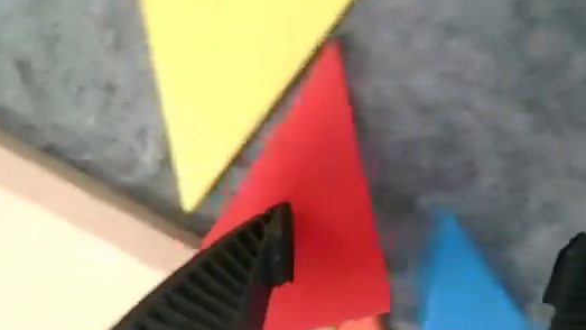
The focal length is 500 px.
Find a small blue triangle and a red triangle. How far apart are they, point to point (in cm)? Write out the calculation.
Small blue triangle: at (466, 304), depth ≈ 13.2 cm
Red triangle: at (309, 168), depth ≈ 12.8 cm
Gap in the image plane ≈ 5.4 cm
Depth gap = 13.2 − 12.8 = 0.4 cm
Straight-line distance = √(gap in the image plane² + depth gap²) = √(5.4² + 0.4²) = 5.4 cm
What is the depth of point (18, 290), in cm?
13.8
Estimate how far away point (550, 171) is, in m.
0.134
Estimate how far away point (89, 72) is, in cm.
13.0
